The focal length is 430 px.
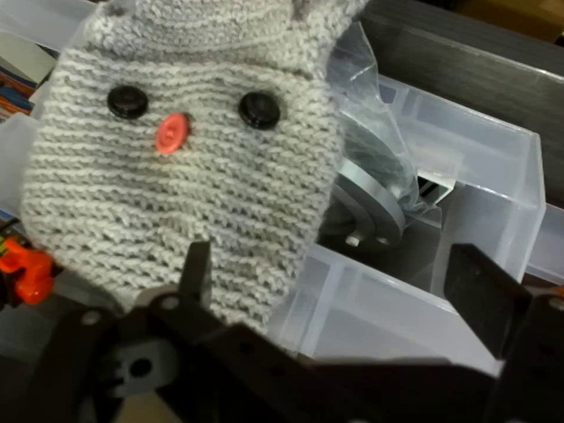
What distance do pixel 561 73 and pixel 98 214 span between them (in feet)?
0.811

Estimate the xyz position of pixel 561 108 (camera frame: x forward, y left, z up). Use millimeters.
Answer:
(254, -156, 58)

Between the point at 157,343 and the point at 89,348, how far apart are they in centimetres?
2.0

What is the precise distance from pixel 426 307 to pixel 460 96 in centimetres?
14.0

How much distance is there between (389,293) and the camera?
203mm

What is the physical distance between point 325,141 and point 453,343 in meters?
0.106

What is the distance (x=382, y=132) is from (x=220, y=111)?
8.0 centimetres

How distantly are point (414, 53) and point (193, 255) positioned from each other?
0.192 m

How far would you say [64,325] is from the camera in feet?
0.325

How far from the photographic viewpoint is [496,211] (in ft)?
0.804

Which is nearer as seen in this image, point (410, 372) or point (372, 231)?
point (410, 372)

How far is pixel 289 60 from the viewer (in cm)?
17.7

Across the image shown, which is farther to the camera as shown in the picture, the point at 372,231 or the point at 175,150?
the point at 372,231

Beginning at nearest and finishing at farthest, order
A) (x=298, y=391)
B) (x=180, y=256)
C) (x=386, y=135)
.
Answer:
(x=298, y=391) → (x=180, y=256) → (x=386, y=135)

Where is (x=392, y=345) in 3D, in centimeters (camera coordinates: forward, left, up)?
(19.2, -4.8, -5.8)

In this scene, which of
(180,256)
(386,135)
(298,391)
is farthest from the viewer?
(386,135)

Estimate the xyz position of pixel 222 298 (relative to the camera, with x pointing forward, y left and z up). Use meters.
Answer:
(0.175, 0.024, -0.036)

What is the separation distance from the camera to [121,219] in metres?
0.176

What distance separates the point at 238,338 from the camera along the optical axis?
0.301 ft

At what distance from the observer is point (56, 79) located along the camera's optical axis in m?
0.190

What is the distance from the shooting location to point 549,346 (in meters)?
0.096

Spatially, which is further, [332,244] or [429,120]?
[332,244]

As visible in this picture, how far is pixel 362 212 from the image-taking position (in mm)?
250
